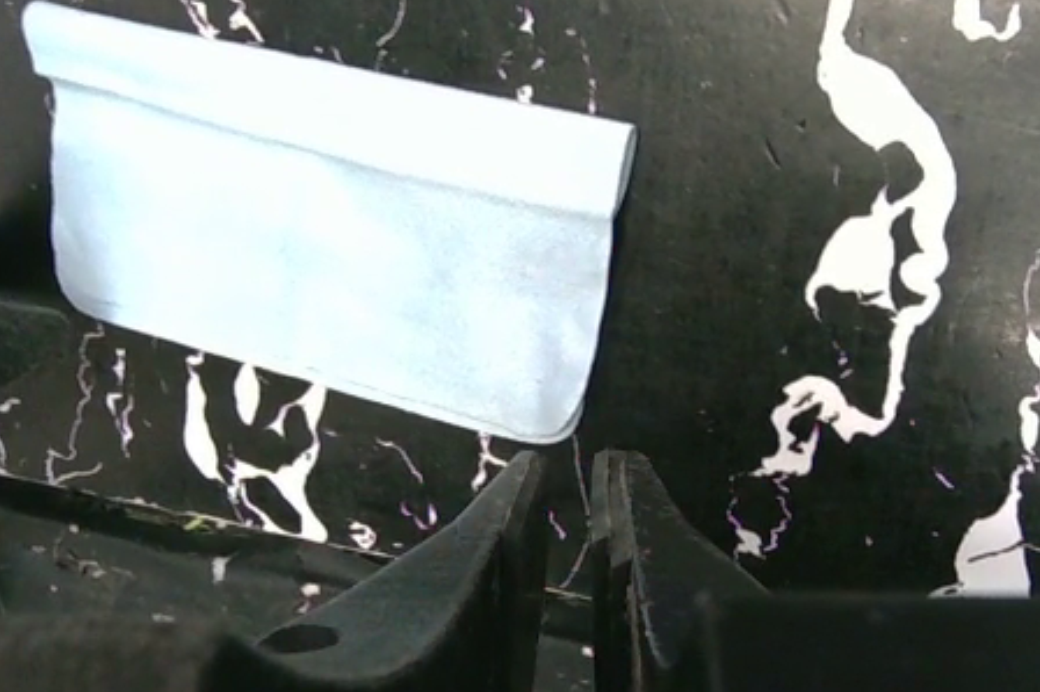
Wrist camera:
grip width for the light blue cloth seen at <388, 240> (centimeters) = 6.8
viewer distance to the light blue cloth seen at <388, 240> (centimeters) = 18.8
